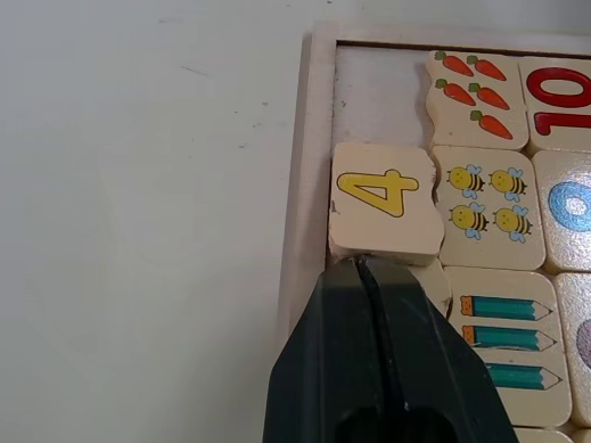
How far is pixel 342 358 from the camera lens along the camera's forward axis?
64mm

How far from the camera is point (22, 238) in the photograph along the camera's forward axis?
120 mm

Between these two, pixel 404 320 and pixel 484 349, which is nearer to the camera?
pixel 404 320

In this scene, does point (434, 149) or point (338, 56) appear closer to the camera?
point (434, 149)

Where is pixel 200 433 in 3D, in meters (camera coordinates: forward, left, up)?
(0.099, 0.021, -0.047)

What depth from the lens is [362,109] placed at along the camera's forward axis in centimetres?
13.5

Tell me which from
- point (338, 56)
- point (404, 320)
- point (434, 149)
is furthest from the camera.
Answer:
point (338, 56)

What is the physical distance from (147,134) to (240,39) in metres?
0.046

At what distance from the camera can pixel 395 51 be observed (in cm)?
14.6

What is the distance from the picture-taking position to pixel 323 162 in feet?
0.411

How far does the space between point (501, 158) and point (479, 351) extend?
0.179 feet

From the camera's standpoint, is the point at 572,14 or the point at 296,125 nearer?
the point at 296,125

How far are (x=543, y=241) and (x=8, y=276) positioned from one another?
0.137 metres

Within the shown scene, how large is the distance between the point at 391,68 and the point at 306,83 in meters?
0.028

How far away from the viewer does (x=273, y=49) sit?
147 mm

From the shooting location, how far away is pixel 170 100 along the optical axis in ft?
0.455

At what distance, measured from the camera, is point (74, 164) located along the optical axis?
0.426ft

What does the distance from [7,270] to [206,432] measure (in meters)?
0.066

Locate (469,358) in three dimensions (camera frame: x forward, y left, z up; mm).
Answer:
(66, -26, -21)

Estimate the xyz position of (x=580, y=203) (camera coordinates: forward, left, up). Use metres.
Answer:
(0.116, -0.077, 0.005)

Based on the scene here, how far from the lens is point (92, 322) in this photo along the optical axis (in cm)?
11.0

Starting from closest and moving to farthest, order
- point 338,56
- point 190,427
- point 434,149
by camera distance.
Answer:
point 190,427 < point 434,149 < point 338,56

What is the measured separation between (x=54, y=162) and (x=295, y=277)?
7.8cm
